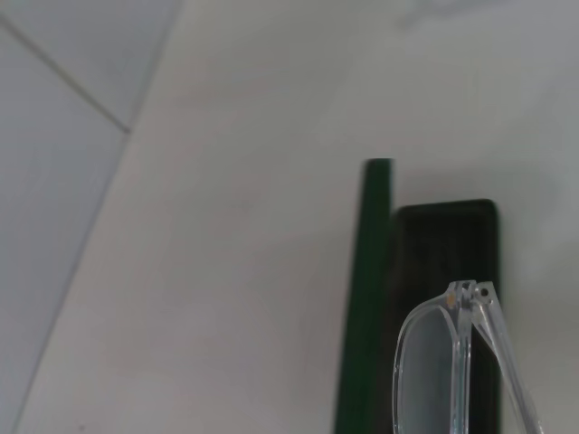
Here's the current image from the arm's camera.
[request] What's the distance to the spot at 295,192 from the camera position? Answer in a sentence.
[reply] The picture puts the spot at 295,192 at a depth of 42.1 cm.
[request] Ranking the spot at 473,146 and the spot at 269,159 by distance from the camera, which comes out farther? Answer in a sentence.
[reply] For the spot at 473,146 versus the spot at 269,159, the deeper object is the spot at 269,159.
[request] How far is the spot at 269,159 located from the spot at 222,274? Answer in a sentence.
[reply] Measured point to point, the spot at 269,159 and the spot at 222,274 are 10.2 cm apart.
[request] What's the range from the camera to the spot at 100,149? Answer in a sentence.
[reply] Looking through the camera, the spot at 100,149 is about 51.2 cm away.
[request] Camera-to-spot at 58,381 range? Answer in a sentence.
[reply] In this image, the depth of the spot at 58,381 is roughly 44.4 cm.
[request] camera to the spot at 418,209 distance pls
Tell me briefly.
[reply] The spot at 418,209 sits 36.5 cm from the camera.
[request] If you measured straight from the spot at 58,381 to the spot at 100,149 with a ruler, what would you get? Answer in a sentence.
[reply] The spot at 58,381 and the spot at 100,149 are 20.6 cm apart.
